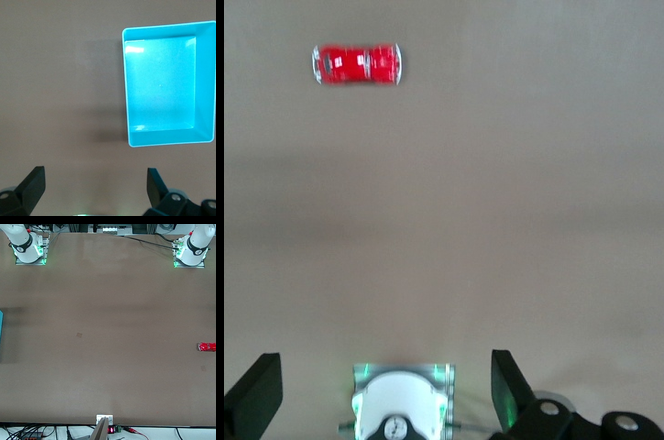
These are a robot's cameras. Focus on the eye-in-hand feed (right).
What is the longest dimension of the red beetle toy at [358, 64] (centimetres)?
About 12 cm.
